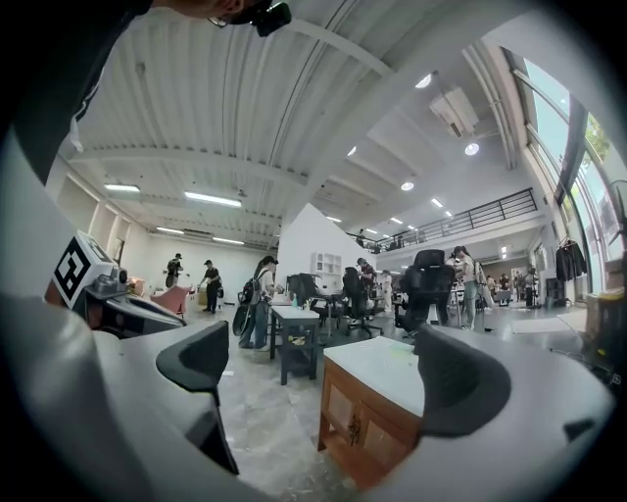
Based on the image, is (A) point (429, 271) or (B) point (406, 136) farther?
(B) point (406, 136)

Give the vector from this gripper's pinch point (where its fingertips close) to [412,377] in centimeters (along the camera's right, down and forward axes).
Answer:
(36.0, 40.6, 29.2)

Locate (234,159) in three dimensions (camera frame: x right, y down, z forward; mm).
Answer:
(-1311, -1500, 1935)

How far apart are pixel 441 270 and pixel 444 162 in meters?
6.607

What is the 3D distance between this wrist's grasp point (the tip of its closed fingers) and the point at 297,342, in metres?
1.791

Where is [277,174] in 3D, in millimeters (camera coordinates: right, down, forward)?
(-653, -1312, 2214)

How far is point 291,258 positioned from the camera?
4111 mm

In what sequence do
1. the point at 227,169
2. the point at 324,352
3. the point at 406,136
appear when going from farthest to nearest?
the point at 406,136
the point at 227,169
the point at 324,352

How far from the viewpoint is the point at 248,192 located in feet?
9.563

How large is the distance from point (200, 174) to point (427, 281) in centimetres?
394.9

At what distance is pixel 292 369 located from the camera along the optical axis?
1.470 metres

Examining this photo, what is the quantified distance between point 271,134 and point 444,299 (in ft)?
9.197

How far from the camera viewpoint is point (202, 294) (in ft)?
13.783

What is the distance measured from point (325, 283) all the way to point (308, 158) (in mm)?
3664

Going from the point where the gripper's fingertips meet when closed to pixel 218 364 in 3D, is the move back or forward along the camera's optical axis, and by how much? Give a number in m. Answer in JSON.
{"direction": "back", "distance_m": 0.042}

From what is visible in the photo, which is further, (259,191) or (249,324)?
(259,191)

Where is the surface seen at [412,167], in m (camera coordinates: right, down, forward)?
(4.105, -3.767, 5.243)

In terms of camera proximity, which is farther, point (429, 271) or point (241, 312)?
point (241, 312)

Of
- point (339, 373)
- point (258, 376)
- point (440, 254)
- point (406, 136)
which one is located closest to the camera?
point (339, 373)

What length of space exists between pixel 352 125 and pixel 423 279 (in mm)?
1807

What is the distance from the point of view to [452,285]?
1160 mm

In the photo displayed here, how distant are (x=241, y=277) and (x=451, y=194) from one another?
9.494 m

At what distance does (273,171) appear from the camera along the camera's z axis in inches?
86.26

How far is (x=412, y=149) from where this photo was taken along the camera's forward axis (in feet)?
14.444

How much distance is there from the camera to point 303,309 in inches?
74.92

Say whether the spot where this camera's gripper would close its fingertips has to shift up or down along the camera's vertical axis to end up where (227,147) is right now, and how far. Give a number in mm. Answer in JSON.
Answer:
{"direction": "up", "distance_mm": 1657}

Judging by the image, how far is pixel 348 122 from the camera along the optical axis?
1332mm
